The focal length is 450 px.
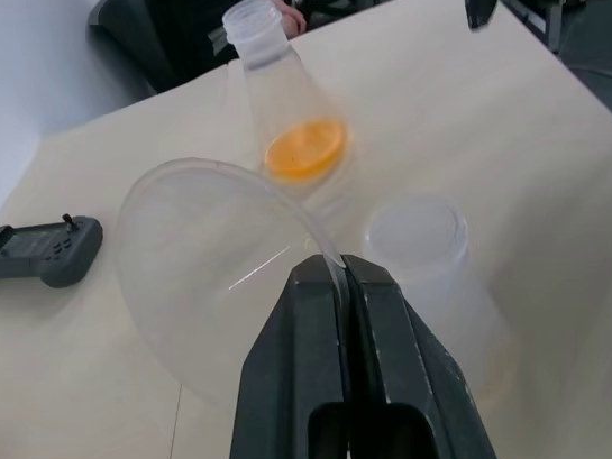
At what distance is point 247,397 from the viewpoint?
60 mm

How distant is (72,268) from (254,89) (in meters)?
0.291

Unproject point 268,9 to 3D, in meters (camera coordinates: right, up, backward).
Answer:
(-0.033, 0.196, -0.392)

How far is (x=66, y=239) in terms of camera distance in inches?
20.75

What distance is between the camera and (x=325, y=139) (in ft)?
1.492

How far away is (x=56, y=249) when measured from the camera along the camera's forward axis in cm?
52.0

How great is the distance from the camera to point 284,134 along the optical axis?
435 millimetres

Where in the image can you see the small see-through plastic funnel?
(218, 274)

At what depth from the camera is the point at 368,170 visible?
45.7cm

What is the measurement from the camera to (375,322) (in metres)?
0.067

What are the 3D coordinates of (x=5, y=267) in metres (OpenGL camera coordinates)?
(-0.373, -0.047, -0.535)

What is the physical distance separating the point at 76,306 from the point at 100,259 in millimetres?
72

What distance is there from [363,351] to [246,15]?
1.286 ft

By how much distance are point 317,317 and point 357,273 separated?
0.016m

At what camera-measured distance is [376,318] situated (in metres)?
0.068
